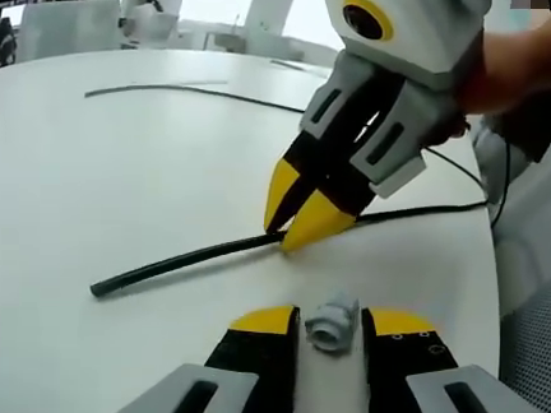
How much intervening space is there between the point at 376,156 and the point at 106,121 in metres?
0.311

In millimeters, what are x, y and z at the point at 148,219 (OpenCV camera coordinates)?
(-87, 10, 170)

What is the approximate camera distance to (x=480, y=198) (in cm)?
34.3

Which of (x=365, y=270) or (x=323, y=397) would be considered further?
(x=365, y=270)

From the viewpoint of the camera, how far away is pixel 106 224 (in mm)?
155

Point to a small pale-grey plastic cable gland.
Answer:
(332,326)

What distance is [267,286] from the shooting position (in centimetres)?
15.0

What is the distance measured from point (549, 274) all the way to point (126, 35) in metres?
3.470

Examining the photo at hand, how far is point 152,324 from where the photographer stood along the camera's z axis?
11.3 cm

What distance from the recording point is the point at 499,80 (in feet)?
0.339

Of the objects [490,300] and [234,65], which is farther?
[234,65]

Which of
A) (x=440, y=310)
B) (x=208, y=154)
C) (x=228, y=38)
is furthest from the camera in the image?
(x=228, y=38)

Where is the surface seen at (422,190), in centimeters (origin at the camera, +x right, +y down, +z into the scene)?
(19.0, -1.9, 31.3)

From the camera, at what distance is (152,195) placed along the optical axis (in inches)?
7.53

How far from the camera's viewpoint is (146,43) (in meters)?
2.285

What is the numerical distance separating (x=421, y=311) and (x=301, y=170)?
121 mm

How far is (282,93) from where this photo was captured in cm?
59.5

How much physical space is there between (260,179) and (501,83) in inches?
8.16
